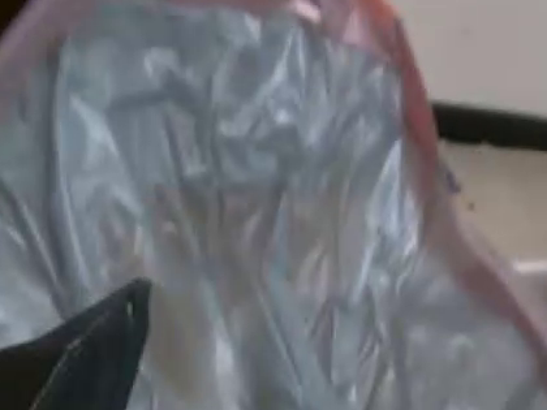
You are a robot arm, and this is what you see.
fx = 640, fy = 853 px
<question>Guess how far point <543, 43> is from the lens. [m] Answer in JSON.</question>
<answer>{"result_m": 1.002}</answer>
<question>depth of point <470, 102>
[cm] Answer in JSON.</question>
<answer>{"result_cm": 100.1}</answer>
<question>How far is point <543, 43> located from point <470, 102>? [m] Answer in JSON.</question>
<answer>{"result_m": 0.141}</answer>
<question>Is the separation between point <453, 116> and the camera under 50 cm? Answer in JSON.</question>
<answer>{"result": false}</answer>
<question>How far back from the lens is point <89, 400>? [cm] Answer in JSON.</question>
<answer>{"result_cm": 10.3}</answer>
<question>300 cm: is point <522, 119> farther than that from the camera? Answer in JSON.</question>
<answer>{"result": false}</answer>
